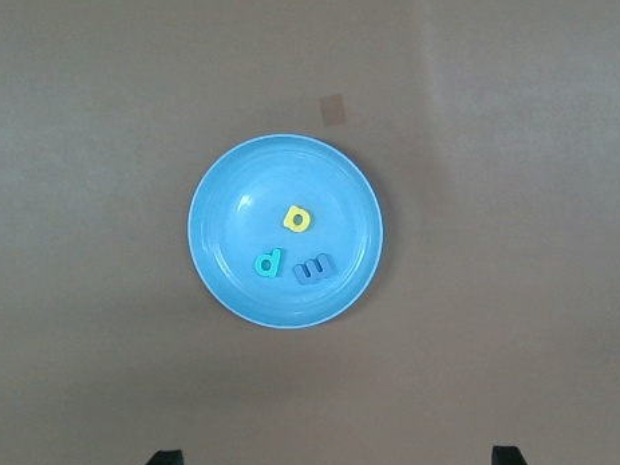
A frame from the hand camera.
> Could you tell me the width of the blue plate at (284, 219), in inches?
approximately 7.7 inches
